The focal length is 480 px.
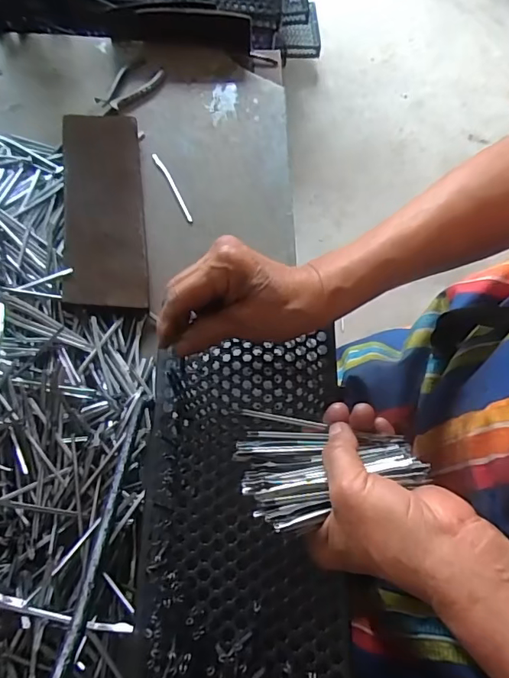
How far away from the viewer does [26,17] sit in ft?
2.138

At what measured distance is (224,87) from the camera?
2.031 feet

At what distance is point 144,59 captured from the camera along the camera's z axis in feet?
2.127

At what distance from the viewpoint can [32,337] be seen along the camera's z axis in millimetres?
462

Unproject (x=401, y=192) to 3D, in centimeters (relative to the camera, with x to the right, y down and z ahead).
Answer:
(37.0, -36.8, 120.9)

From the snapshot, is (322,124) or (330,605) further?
(322,124)

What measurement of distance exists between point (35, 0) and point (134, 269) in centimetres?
44.3

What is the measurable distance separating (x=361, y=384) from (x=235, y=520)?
175mm

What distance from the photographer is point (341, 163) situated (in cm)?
122.3

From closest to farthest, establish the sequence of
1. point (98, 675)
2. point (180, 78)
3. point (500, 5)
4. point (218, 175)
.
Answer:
point (98, 675), point (218, 175), point (180, 78), point (500, 5)

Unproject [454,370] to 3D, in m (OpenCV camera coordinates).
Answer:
(0.162, 0.026, 0.390)

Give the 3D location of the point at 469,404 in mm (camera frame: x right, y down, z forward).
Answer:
(151, 46, 337)

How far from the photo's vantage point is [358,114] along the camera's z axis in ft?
4.272

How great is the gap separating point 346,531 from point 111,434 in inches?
9.07

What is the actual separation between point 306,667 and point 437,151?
126.6 cm

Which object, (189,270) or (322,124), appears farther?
(322,124)

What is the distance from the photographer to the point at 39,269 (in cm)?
49.9

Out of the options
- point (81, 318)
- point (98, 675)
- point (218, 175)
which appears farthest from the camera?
point (218, 175)

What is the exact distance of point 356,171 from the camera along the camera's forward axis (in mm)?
1220

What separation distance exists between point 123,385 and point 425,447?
0.278 metres

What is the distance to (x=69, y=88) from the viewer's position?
619mm

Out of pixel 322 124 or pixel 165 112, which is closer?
pixel 165 112

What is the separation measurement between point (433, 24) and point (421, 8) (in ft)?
0.234
